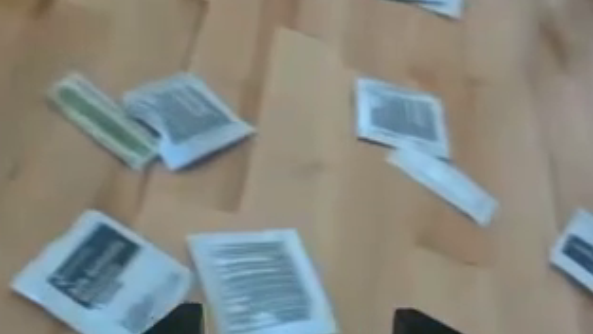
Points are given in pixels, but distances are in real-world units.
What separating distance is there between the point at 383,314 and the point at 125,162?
13.5 centimetres

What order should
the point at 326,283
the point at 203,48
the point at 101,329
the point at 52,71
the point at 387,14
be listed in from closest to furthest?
the point at 101,329 < the point at 326,283 < the point at 52,71 < the point at 203,48 < the point at 387,14

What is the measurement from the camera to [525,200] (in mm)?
355

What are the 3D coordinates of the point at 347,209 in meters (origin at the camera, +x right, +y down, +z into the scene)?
(0.024, 0.021, 0.305)

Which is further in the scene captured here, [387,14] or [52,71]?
[387,14]

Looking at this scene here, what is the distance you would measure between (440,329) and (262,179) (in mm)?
208

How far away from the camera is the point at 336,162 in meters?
0.325

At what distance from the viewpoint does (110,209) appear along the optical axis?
0.258 meters

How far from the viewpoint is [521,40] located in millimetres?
477

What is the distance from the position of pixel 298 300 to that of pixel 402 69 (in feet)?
0.646

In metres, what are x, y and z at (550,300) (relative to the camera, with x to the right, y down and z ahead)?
(0.126, 0.067, 0.310)

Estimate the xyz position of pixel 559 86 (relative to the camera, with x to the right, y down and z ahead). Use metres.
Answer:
(0.183, -0.055, 0.451)

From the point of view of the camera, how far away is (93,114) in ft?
0.951

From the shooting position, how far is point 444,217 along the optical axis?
324 mm

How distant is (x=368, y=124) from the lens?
13.83 inches

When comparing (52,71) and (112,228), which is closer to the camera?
(112,228)

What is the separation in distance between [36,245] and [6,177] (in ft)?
0.120

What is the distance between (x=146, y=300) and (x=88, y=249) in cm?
3.2

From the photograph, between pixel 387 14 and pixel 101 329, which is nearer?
pixel 101 329

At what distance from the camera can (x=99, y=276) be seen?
23.4cm

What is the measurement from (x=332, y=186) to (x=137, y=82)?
113 millimetres

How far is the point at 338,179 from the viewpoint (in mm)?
317

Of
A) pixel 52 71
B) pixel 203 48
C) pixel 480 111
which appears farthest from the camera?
pixel 480 111
